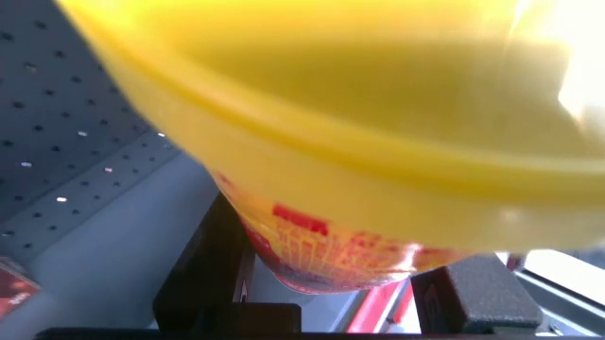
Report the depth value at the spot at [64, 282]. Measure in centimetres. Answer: Roughly 28.8cm.
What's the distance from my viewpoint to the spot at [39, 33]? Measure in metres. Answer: 0.253m or so.
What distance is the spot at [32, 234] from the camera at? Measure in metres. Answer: Its depth is about 0.300m.
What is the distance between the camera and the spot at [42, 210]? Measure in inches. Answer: Approximately 11.8in.
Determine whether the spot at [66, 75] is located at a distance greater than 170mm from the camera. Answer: yes
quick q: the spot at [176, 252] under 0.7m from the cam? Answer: yes
